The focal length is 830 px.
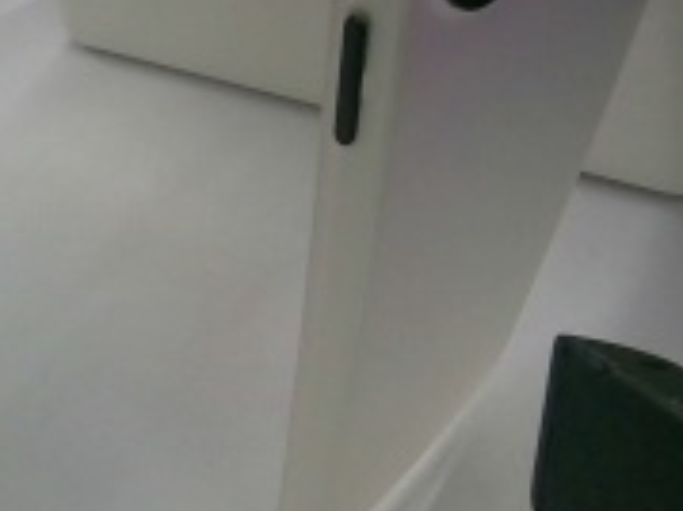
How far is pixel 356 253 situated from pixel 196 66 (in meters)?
0.24

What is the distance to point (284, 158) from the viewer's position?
0.31m

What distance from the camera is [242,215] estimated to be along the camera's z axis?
286 millimetres

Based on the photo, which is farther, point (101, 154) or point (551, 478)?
point (101, 154)

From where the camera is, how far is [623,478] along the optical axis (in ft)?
0.26

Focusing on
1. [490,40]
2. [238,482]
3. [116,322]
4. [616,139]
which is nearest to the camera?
[490,40]

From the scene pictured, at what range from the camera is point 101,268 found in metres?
0.26

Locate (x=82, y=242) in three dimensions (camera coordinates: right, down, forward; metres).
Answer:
(-0.087, -0.005, 0.271)

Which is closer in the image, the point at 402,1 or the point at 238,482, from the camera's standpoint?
the point at 402,1

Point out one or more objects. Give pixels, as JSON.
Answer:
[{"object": "slab", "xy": [440, 226]}]

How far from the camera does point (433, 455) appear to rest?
0.22 metres

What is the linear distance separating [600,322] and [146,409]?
0.13 m

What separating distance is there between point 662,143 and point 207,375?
156 millimetres

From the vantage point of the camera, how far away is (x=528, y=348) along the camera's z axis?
249 millimetres

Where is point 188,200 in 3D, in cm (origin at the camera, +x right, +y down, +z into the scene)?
(-5.4, -2.0, 29.0)

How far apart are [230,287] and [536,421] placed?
0.10 meters

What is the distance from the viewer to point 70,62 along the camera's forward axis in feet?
1.17

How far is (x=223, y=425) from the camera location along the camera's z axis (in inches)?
8.70
